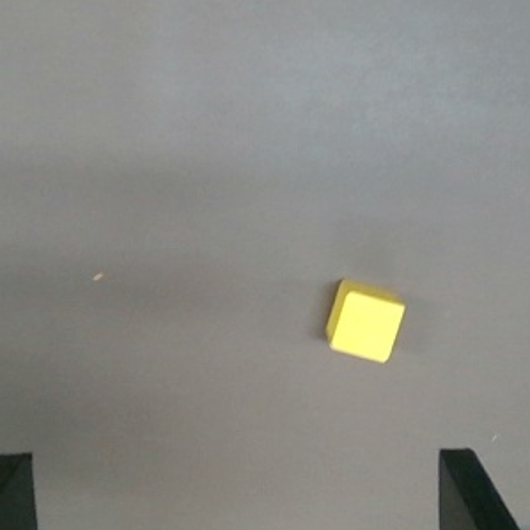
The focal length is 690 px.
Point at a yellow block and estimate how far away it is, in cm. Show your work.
Location: (366, 321)
Endpoints: (330, 312), (400, 332)
Apparent size = sqrt((400 - 330)**2 + (332 - 312)**2) = 73 px
Physical size ~ 6.0 cm
Depth = focal length * physical size / apparent size = 690 * 6.0 / 73 = 56.7 cm
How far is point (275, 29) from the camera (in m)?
0.575
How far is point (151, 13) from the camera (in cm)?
57.0
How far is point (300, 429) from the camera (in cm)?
63.0
